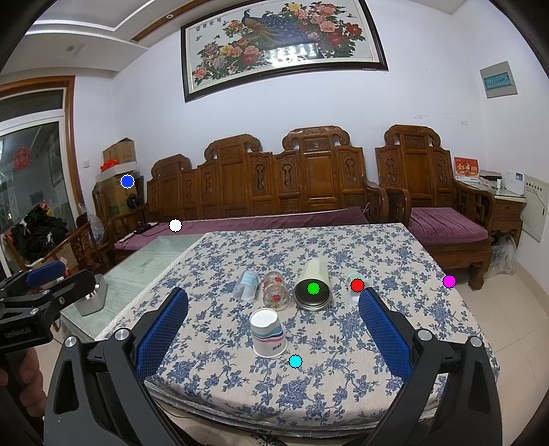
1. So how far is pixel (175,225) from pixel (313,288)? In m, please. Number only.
1.60
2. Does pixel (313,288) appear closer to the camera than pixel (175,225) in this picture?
yes
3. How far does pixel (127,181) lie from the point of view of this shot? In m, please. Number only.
1.81
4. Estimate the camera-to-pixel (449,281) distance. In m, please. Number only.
0.44
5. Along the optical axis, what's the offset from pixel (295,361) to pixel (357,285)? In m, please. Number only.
0.12
